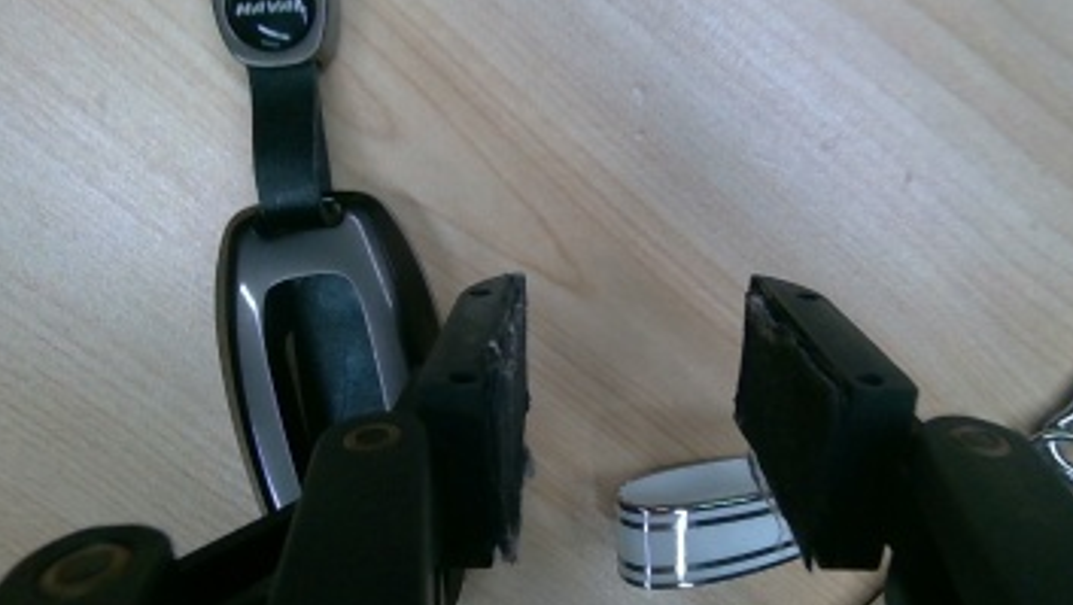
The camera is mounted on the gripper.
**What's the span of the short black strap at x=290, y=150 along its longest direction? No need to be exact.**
I'd guess 0.03 meters.

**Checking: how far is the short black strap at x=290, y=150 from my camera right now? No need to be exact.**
0.12 meters, roughly.

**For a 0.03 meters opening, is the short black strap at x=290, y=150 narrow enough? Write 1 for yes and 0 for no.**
1

